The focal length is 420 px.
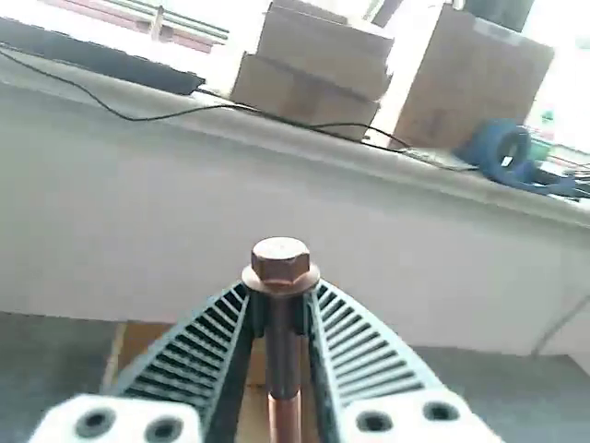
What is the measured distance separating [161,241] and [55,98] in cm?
19.0

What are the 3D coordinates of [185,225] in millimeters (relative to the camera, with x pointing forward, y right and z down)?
(502, -131, 7)

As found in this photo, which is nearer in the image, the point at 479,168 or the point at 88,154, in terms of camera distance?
the point at 88,154

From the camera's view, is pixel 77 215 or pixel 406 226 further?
pixel 406 226

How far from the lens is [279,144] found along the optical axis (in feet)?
1.601

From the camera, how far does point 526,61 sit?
22.05 inches

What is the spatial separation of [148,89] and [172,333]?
39.3 centimetres

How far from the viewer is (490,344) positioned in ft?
2.294

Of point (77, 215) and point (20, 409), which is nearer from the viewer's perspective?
point (20, 409)

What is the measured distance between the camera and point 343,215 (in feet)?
1.858

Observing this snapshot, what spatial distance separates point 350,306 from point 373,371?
2.4 cm

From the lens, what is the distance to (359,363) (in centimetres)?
9.1

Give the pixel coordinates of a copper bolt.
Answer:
(279, 266)

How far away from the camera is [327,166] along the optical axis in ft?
1.779

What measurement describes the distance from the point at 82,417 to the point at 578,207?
2.359ft

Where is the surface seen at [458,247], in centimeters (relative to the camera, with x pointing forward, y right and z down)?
(63.5, 24.9, 4.3)

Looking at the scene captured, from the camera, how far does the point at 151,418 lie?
71mm

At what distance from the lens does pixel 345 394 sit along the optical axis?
0.083 m
